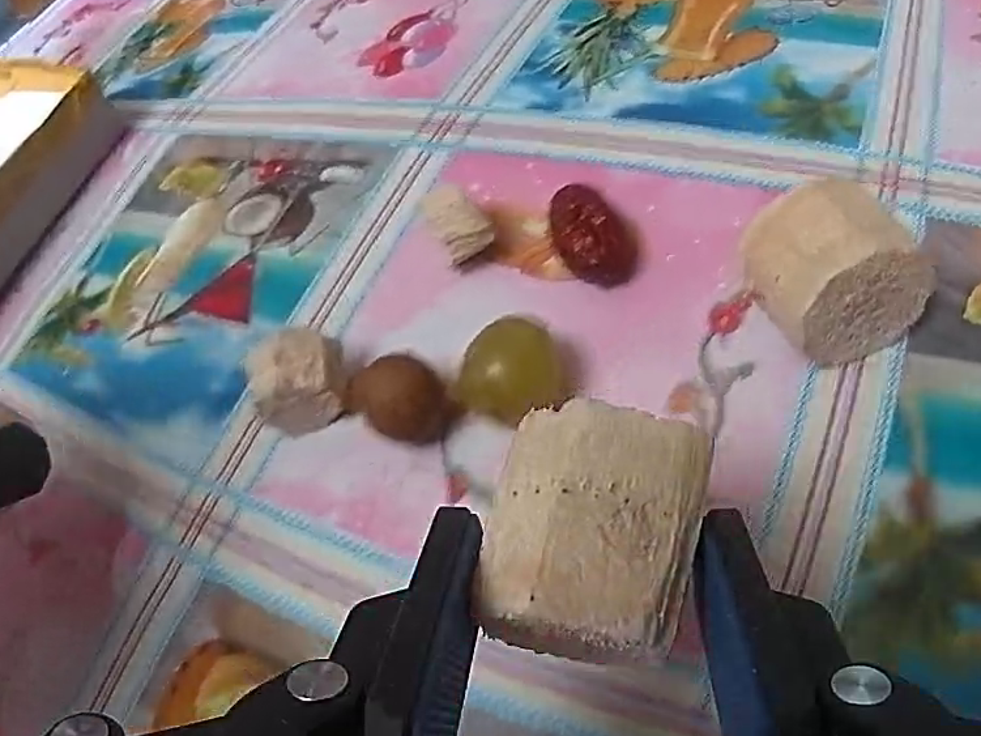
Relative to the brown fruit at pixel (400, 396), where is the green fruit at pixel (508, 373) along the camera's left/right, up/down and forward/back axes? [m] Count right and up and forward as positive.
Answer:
+0.025, +0.006, -0.003
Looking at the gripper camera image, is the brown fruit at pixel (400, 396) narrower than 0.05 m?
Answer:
yes
